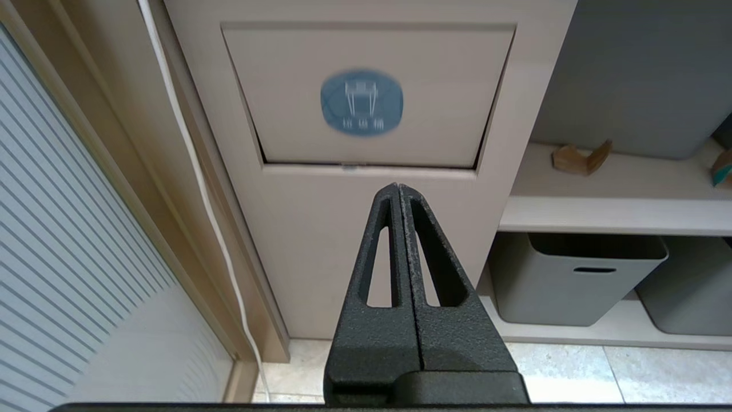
Question: Would the built-in trash bin @ x=366, y=97 be farther from the viewpoint than the spot at x=164, y=252?
Answer: no

Question: Give the depth of the spot at x=585, y=78 relative to the camera. I need it in inches. No need to be exact.
Answer: about 24 in

Question: What's the z-distance of the spot at x=424, y=90 from the camera? I need it in inches. No need to be exact.
Answer: about 17 in

Question: how far is it the spot at x=513, y=126 to the built-in trash bin @ x=366, y=97
I need it in inches. No need to be exact.
Answer: about 7 in

Question: Determine whether the spot at x=638, y=145 is positioned at a distance of less than 60 in from the camera.
Answer: yes

Question: I need to know: is the spot at x=715, y=229 over 50 in from the camera?
Answer: no

Question: What distance separates the spot at x=513, y=126 from the camera? I need it in inches. No need to be exact.
Answer: about 18 in

Question: What's the z-distance of the spot at x=126, y=74 from the camera? I need it in inches. No need to be exact.
Answer: about 15 in

